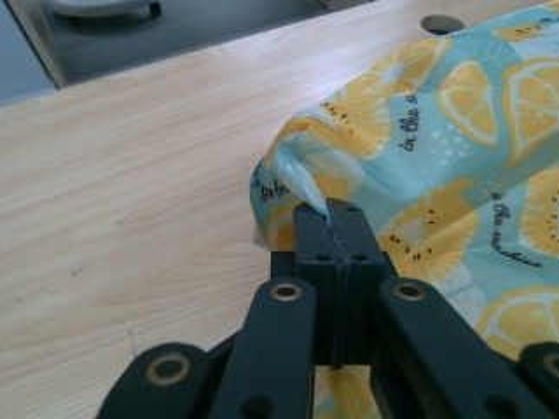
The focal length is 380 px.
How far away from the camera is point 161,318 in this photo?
0.221m

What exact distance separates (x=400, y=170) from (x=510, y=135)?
0.060 meters

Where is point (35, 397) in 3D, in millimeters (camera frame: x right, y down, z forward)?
(-126, 97, 197)

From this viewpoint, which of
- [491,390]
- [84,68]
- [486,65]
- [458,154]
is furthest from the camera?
[84,68]

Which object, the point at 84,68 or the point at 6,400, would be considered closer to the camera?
the point at 6,400

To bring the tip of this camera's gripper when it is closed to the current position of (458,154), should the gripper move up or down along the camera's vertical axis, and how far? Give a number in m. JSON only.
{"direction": "up", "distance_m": 0.029}

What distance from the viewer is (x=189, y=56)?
0.390 meters

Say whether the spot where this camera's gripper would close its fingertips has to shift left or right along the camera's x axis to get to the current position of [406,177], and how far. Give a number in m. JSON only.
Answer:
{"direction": "right", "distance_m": 0.035}

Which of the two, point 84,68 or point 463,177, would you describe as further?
point 84,68

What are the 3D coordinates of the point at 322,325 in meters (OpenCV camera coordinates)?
(0.009, 0.025, 0.083)

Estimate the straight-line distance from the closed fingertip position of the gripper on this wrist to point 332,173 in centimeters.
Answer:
3.3

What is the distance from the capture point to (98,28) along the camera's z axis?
1569 millimetres

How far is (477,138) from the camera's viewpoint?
0.505 ft

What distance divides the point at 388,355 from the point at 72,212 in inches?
10.32

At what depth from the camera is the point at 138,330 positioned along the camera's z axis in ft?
0.713

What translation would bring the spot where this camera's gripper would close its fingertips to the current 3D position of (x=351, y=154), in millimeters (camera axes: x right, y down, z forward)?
(16, -28, 27)

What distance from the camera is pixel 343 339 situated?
8.3 cm

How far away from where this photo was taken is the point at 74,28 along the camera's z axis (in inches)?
61.88

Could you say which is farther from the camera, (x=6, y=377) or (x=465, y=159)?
(x=6, y=377)

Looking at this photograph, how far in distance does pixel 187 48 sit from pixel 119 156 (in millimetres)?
1323

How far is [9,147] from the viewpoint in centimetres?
31.3

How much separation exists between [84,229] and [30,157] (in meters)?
0.096

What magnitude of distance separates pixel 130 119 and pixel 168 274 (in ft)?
0.537

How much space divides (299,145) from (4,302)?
0.685 ft

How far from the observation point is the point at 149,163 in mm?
299

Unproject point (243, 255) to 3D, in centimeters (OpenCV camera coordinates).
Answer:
(-2.3, 3.0, 24.6)

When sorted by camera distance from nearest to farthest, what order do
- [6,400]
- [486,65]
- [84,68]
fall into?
1. [486,65]
2. [6,400]
3. [84,68]
